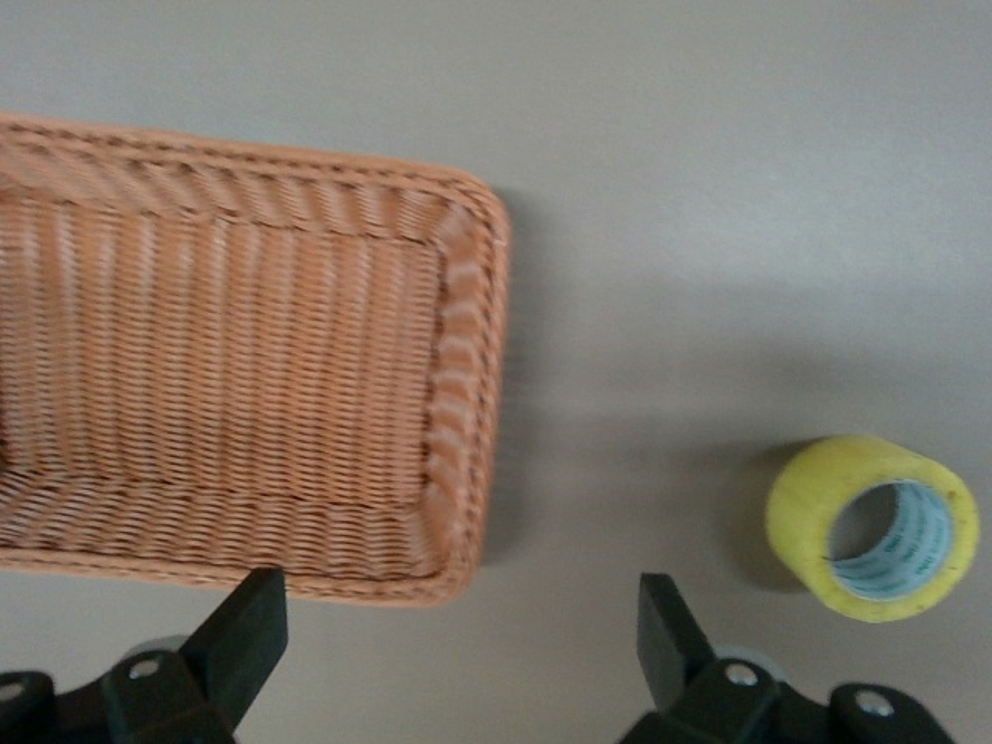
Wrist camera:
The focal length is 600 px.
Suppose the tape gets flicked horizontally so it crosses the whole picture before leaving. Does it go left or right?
left
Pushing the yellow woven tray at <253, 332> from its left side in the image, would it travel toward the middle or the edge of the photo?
the middle
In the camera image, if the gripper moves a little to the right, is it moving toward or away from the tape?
toward
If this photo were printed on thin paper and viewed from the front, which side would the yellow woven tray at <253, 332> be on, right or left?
left
